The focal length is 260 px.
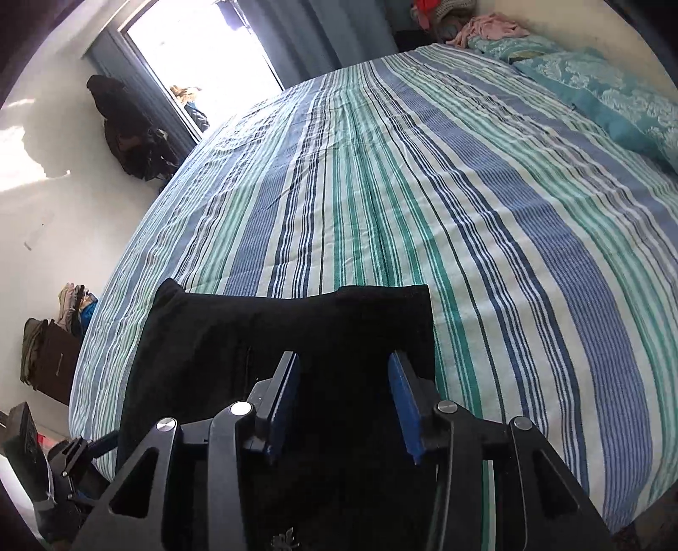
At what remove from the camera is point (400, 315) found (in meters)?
0.125

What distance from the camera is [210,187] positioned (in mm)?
556

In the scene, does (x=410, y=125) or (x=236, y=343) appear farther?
(x=410, y=125)

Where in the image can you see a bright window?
(203, 46)

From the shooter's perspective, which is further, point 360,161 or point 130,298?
point 130,298

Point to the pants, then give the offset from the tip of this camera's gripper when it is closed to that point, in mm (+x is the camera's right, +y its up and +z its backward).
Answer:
(237,334), offset (-65, 10, -20)

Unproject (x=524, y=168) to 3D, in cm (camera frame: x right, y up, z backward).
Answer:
(22.4, 15.1, -23.6)

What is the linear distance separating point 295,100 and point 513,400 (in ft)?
3.838

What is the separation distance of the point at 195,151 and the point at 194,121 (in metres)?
1.789

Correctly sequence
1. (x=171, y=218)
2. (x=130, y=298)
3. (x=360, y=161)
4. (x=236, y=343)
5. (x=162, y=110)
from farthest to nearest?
(x=162, y=110) > (x=171, y=218) > (x=130, y=298) > (x=360, y=161) > (x=236, y=343)

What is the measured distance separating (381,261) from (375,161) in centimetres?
20.2

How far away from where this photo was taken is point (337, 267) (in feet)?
0.803

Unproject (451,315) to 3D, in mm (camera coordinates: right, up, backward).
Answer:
(78, -17, -175)

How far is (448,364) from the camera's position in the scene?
0.157 meters

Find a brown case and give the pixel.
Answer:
(51,360)

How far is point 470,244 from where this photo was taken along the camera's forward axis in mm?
205

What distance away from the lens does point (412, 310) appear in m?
0.125

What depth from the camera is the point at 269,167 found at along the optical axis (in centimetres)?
46.6

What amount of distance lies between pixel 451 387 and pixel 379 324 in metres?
0.072

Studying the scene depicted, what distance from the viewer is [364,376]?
119 mm
